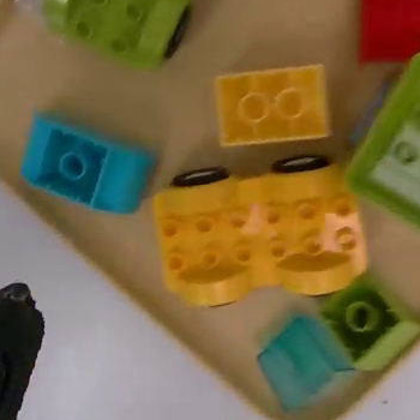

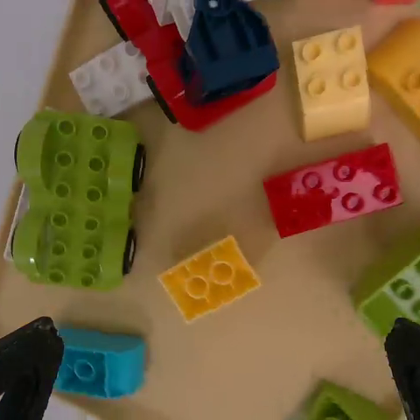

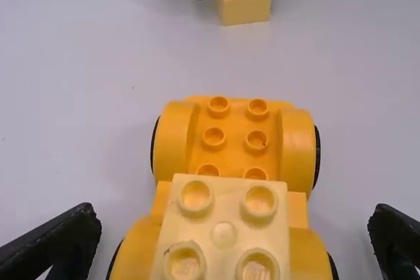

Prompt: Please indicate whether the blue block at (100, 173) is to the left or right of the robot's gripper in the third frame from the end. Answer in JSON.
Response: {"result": "left"}

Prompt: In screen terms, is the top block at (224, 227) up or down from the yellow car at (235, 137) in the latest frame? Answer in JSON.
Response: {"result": "down"}

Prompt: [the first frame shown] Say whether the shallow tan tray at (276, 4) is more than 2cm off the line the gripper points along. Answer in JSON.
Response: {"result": true}

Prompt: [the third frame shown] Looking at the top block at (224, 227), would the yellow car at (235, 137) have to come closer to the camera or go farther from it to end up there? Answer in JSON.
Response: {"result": "closer"}

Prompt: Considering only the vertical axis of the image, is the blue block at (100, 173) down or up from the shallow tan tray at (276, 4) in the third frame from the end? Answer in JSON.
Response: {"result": "down"}

